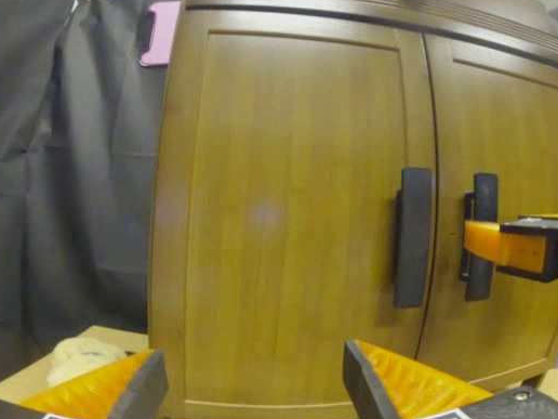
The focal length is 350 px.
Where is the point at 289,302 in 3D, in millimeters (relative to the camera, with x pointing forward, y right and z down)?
(301, 10, 95)

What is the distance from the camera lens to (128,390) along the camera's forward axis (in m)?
0.098

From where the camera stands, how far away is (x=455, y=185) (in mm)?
310

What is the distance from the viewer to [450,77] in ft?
1.026

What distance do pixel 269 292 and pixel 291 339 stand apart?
0.056m

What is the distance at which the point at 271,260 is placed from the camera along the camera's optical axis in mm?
300

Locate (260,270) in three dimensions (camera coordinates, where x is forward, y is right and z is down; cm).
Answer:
(29.8, -1.6, 6.0)

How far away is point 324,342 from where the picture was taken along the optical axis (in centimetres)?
30.3

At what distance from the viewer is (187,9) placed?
285 millimetres

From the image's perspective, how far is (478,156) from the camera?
31.5 centimetres

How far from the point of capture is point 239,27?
290 mm

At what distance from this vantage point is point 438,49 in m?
0.311

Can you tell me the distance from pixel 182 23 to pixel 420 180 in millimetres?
278

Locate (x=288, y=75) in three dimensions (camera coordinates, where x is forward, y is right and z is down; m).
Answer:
(0.298, 0.011, -0.140)

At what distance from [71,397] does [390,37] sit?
40.0 centimetres
